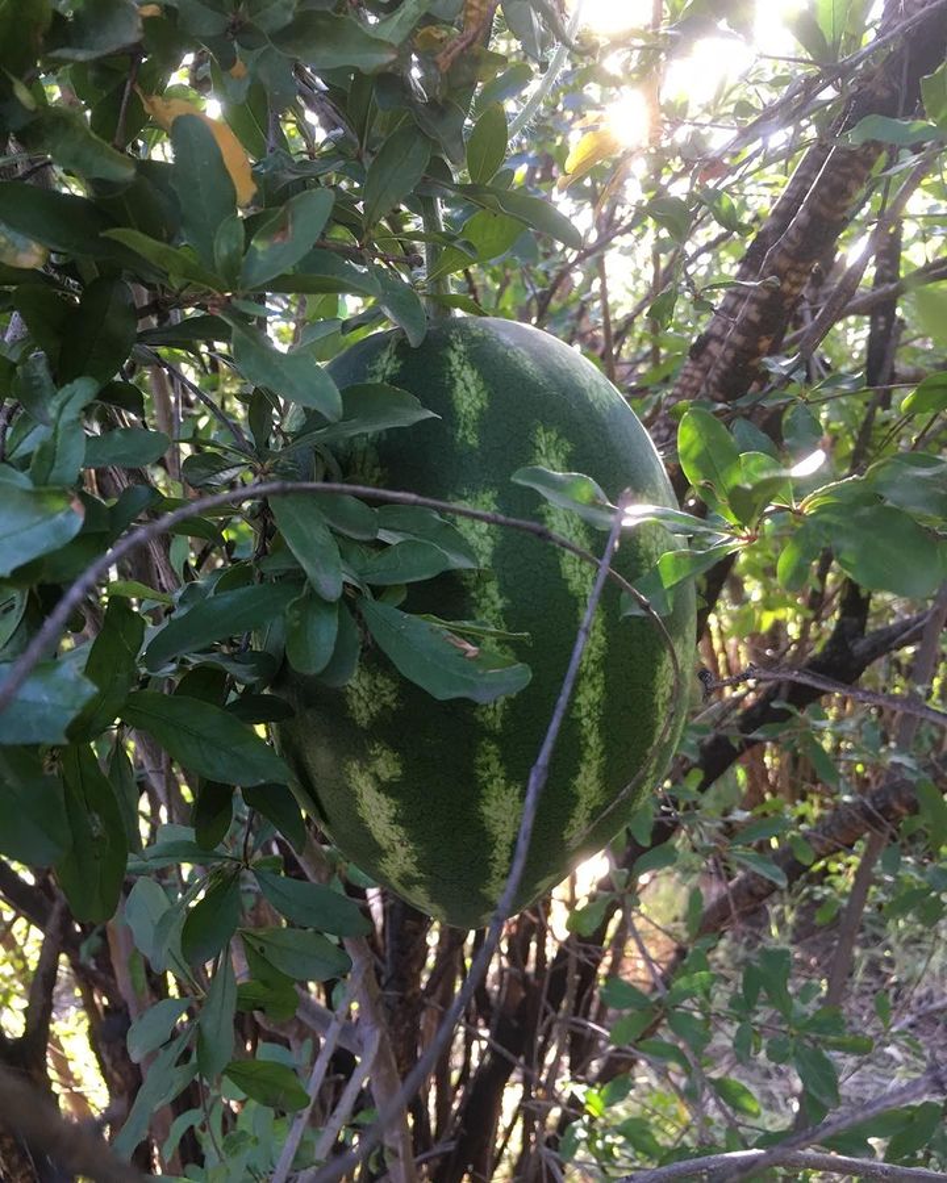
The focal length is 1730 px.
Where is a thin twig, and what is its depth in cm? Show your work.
Pixel: (345, 1103)
Endpoints: (304, 1182), (379, 1032)
Size in pixels = √((379 - 304)² + (1182 - 1032)²) = 168 px
Actual size ≈ 7.7 cm
Depth = focal length × actual size / size in pixels = 1730 × 7.7 / 168 = 79.3 cm
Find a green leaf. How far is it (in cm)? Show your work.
Pixel: (91, 839)
Endpoints: (83, 744), (97, 923)
Size in pixels = √((97 - 83)² + (923 - 744)²) = 180 px
Actual size ≈ 5.9 cm
Depth = focal length × actual size / size in pixels = 1730 × 5.9 / 180 = 56.7 cm
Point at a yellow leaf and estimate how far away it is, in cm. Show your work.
Pixel: (220, 136)
Endpoints: (142, 95), (255, 183)
Size in pixels = √((255 - 142)² + (183 - 95)²) = 143 px
Actual size ≈ 5.2 cm
Depth = focal length × actual size / size in pixels = 1730 × 5.2 / 143 = 62.9 cm
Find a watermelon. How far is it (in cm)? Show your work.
Pixel: (530, 586)
Endpoints: (467, 923), (530, 329)
Size in pixels = √((530 - 467)² + (923 - 329)²) = 597 px
Actual size ≈ 23.8 cm
Depth = focal length × actual size / size in pixels = 1730 × 23.8 / 597 = 69.0 cm
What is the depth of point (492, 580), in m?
0.666
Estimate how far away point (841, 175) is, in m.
0.922
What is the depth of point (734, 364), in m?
0.992
